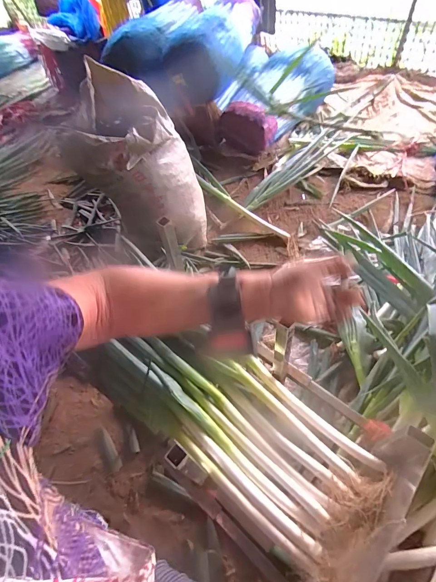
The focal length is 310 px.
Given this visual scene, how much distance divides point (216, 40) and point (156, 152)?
2.166 feet

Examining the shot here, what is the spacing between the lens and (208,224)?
1294 millimetres

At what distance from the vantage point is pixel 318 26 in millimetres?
1616

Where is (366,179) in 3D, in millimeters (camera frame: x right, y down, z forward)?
(593, -443, 1243)

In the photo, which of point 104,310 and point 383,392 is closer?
point 104,310

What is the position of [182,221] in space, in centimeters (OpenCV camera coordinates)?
(-13.4, -26.6, 119.1)

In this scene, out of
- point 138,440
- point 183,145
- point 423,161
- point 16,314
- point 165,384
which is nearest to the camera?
point 16,314

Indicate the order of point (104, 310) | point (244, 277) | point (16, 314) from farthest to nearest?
1. point (244, 277)
2. point (104, 310)
3. point (16, 314)

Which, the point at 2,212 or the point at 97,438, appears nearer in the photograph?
the point at 97,438

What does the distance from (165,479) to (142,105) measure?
1.11 metres

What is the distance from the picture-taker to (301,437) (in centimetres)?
64.0

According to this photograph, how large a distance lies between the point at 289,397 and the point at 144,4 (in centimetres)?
265.3

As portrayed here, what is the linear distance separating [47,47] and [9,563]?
2.73 meters

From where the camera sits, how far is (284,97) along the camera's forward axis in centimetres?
139.2

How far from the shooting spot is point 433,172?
1.23m

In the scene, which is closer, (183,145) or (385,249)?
(385,249)

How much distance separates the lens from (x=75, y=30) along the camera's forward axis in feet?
6.27

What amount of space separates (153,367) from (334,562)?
462 millimetres

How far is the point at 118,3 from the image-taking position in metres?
1.81

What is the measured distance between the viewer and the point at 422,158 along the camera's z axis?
128.6cm

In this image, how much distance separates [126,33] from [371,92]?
120.3 cm

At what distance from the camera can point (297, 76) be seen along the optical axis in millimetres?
1359

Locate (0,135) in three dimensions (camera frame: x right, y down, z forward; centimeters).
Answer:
(-138.4, -98.6, 198.1)
